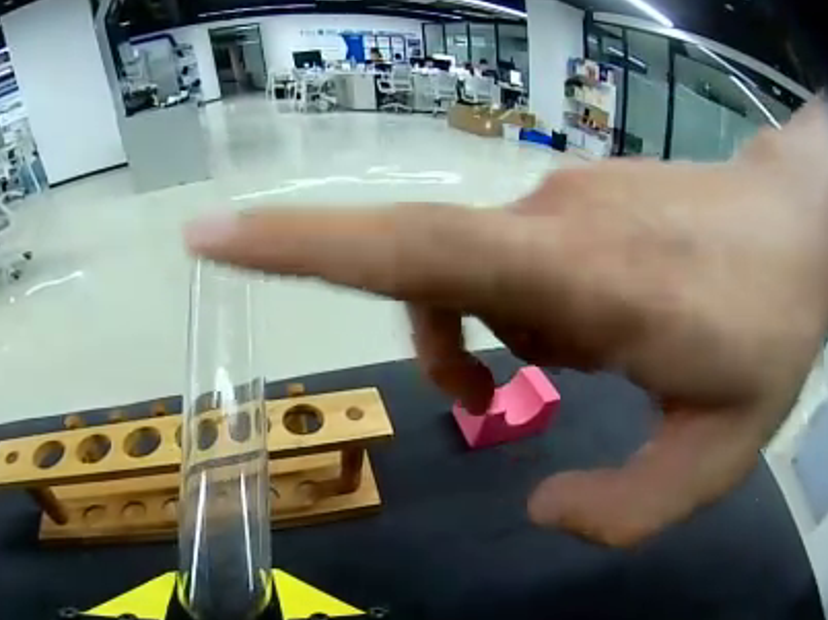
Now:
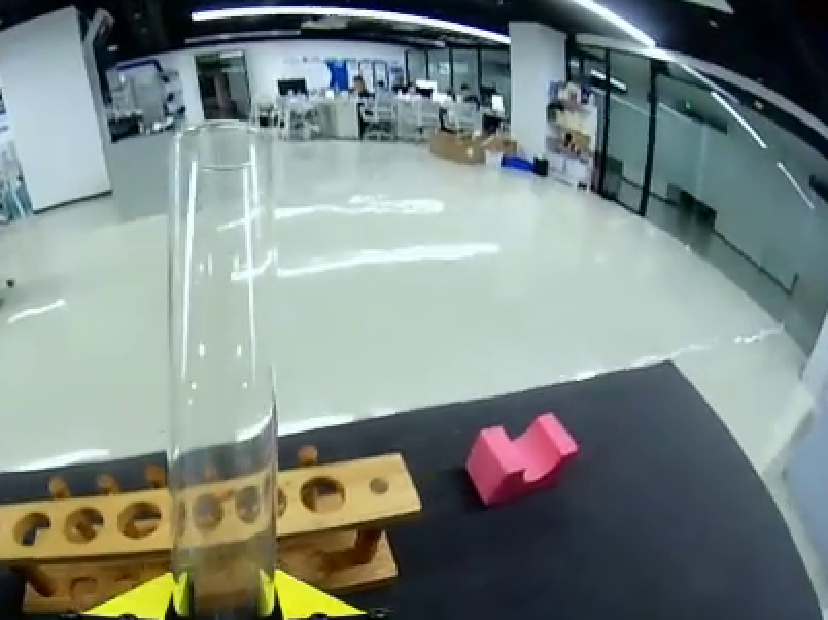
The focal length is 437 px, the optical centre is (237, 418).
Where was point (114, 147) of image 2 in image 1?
[129, 120]
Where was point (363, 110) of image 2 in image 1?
[380, 82]
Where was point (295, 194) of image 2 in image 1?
[313, 165]
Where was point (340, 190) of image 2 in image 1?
[358, 161]
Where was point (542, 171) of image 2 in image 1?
[560, 146]
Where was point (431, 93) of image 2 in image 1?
[449, 66]
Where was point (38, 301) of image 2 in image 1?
[55, 272]
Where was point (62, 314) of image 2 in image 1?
[80, 284]
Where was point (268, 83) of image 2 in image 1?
[284, 55]
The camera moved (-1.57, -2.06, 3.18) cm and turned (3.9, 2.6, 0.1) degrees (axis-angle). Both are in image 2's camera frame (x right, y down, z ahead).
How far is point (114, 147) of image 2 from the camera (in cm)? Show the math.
In image 1: (129, 120)
Lens distortion: too large to triangulate
Estimated depth ≈ 294.3 cm
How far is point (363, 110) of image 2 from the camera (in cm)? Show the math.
In image 1: (380, 82)
Lens distortion: too large to triangulate
Estimated depth ≈ 485.4 cm
